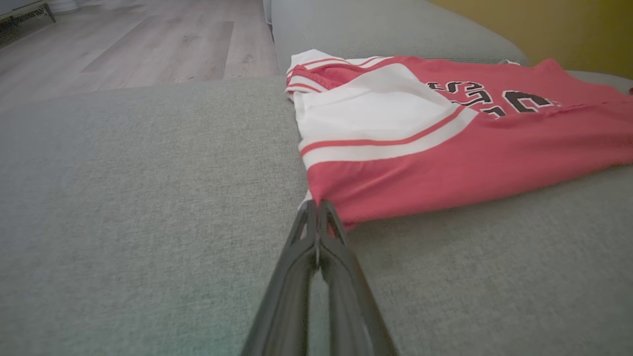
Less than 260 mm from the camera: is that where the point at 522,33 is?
No
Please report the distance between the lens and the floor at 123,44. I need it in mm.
1419 mm
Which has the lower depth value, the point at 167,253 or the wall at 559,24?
The point at 167,253
